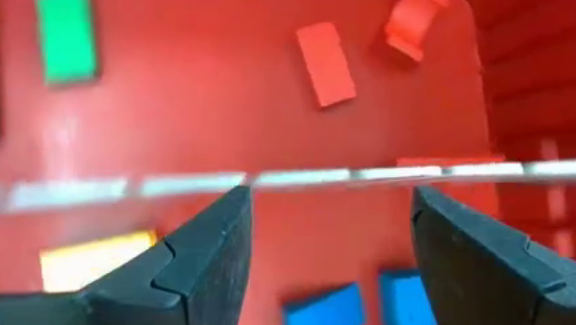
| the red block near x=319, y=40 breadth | 3.0 cm |
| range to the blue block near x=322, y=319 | 29.5 cm |
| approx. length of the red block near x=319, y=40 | 5.9 cm |
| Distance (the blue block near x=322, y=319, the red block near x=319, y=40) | 19.7 cm |
